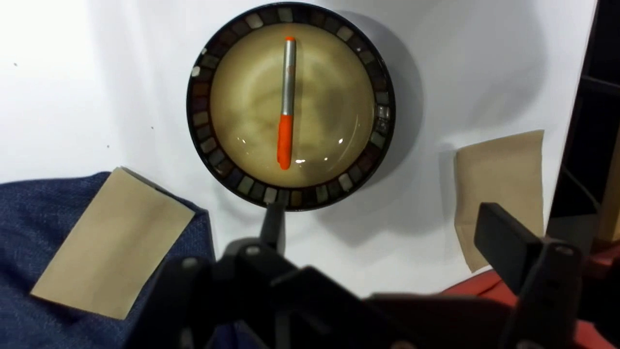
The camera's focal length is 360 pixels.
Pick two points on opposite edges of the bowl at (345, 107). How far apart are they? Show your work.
Physical size ~ 19.5 cm
Edge pixels: (187, 106), (395, 106)
Size in the image = 395 - 187 = 208 px
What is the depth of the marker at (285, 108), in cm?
37.4
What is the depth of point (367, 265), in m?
0.482
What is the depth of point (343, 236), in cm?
46.1
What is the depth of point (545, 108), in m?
0.398
